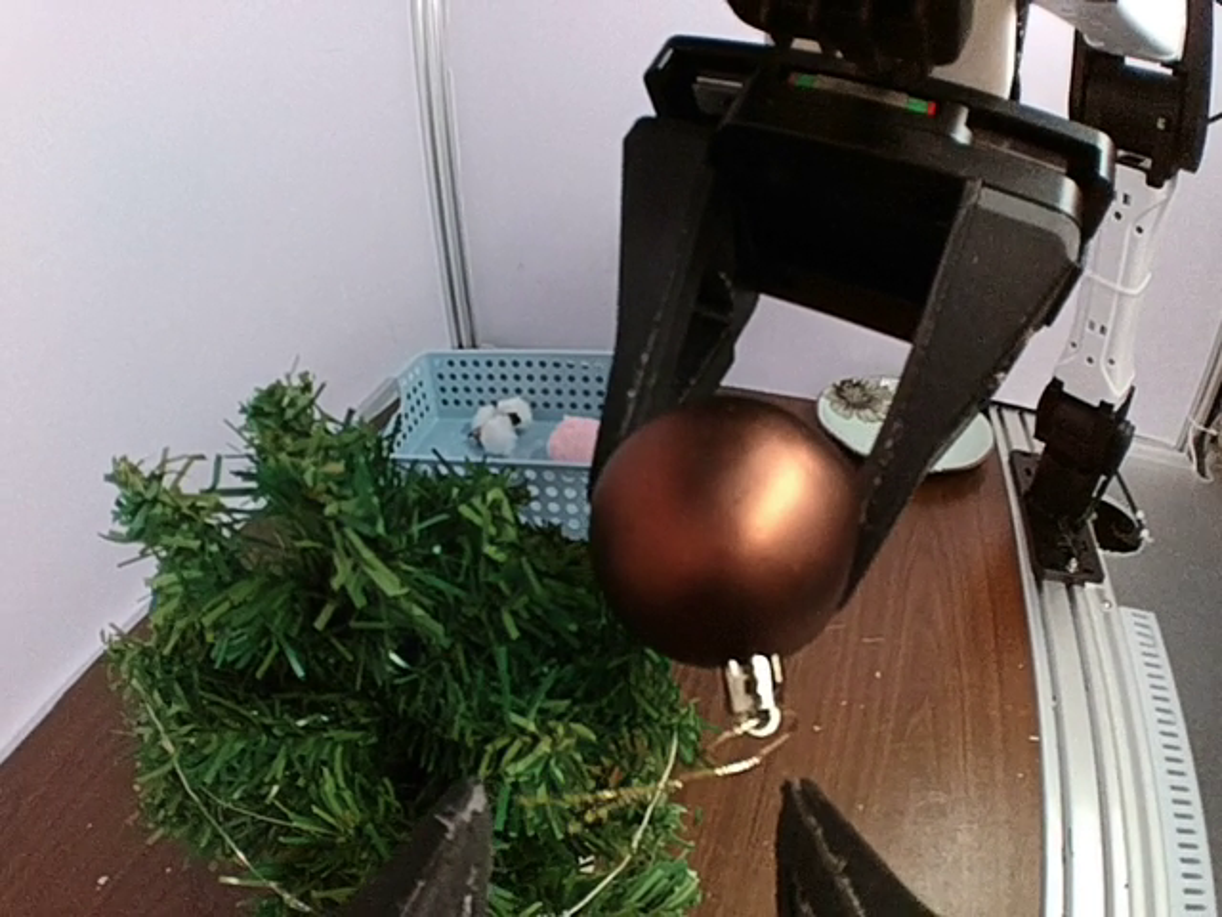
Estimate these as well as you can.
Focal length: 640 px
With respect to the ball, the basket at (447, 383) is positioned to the left in the frame.
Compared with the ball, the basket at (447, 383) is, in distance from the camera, farther.
